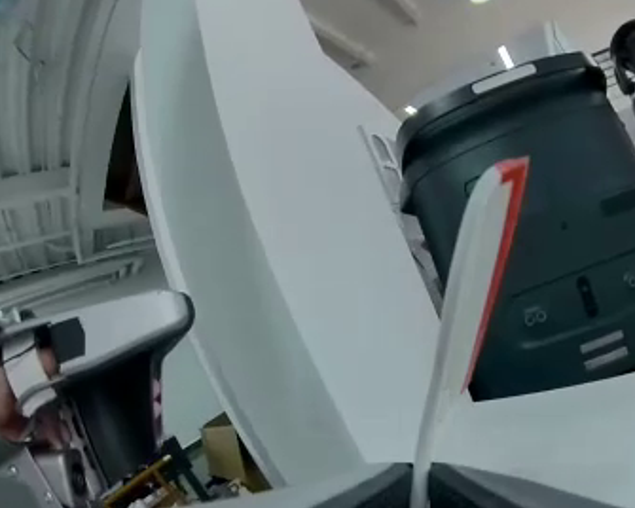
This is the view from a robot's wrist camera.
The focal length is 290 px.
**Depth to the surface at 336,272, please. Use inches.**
11.9 inches.

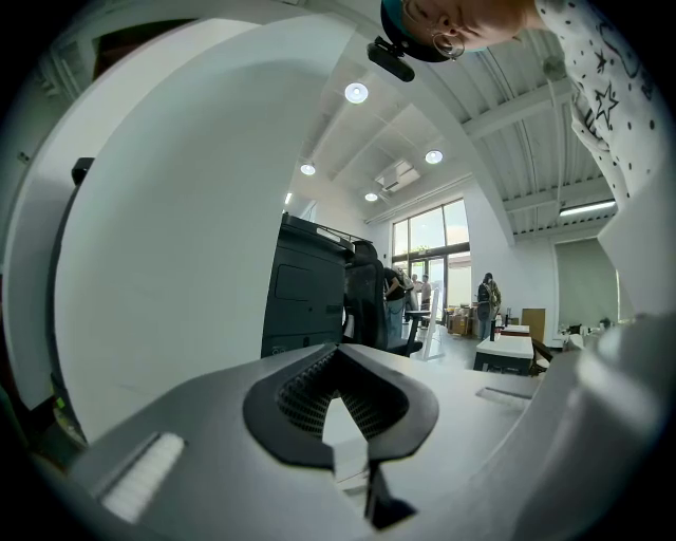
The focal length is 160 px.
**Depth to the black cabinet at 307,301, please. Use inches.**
24.0 inches.

